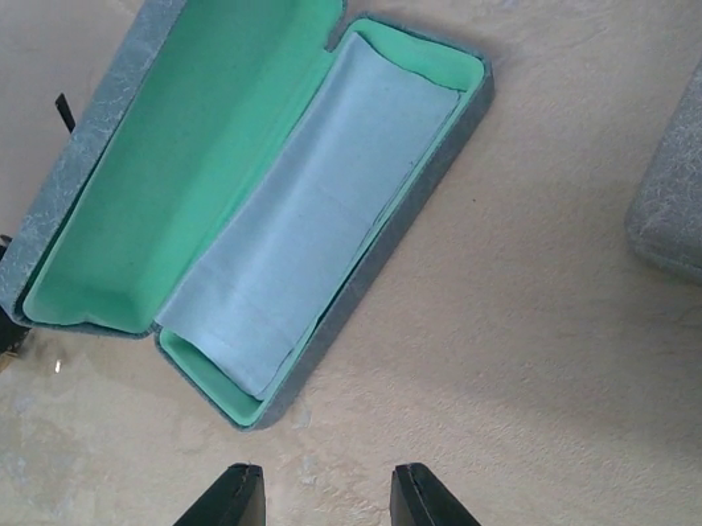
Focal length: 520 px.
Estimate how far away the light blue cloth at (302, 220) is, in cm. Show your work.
Physical size ≈ 14.1 cm
Opposite edges: (210, 358), (404, 70)
Apparent size = √((404 − 210)² + (358 − 70)²) = 347 px
Depth = focal length × physical size / apparent size = 520 × 14.1 / 347 = 21.1 cm
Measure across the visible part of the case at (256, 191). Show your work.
Physical size ≈ 11.1 cm
Opposite edges: (91, 101), (384, 262)
Apparent size = √((384 − 91)² + (262 − 101)²) = 334 px
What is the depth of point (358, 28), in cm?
20.3
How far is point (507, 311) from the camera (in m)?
0.176
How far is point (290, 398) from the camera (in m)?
0.201
